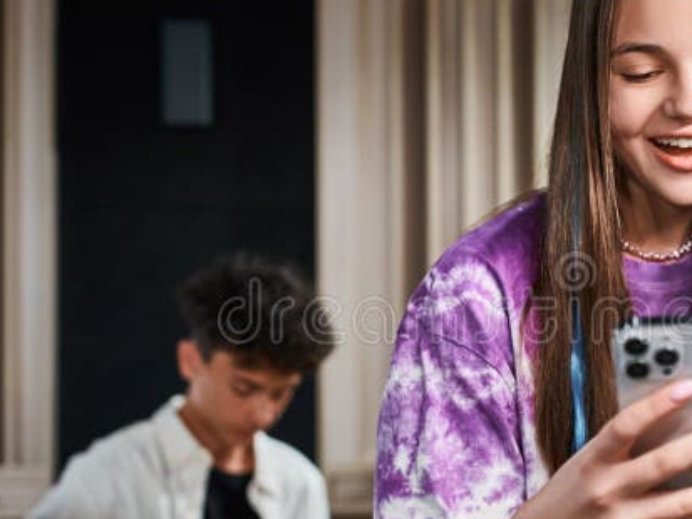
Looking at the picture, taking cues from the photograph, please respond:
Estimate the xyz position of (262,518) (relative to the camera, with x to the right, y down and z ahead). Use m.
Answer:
(-0.23, 0.70, 3.35)

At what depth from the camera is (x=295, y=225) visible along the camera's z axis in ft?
11.5

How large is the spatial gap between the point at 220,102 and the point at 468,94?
703mm

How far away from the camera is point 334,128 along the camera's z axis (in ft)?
11.5

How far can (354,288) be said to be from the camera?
3.48 m

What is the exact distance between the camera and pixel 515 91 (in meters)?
3.51

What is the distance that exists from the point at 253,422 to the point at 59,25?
123cm

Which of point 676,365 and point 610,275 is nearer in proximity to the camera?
point 676,365

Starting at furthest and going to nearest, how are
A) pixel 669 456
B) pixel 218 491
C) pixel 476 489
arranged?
pixel 218 491
pixel 476 489
pixel 669 456

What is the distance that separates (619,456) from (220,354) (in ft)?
8.92

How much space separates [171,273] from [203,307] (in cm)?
13

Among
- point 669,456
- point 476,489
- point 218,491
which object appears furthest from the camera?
point 218,491

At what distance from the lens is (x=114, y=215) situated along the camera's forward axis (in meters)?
3.52

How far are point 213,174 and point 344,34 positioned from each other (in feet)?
1.79

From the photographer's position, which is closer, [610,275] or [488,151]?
[610,275]

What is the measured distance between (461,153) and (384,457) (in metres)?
2.56

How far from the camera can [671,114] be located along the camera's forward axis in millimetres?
1018

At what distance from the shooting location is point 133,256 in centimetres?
351

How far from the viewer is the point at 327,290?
3475 mm

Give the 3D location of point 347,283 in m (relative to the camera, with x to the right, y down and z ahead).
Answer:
(0.01, 0.07, 3.47)

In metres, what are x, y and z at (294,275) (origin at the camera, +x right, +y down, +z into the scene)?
(-0.14, 0.05, 3.49)

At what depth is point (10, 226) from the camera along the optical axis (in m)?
3.50

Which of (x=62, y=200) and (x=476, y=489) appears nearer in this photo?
(x=476, y=489)
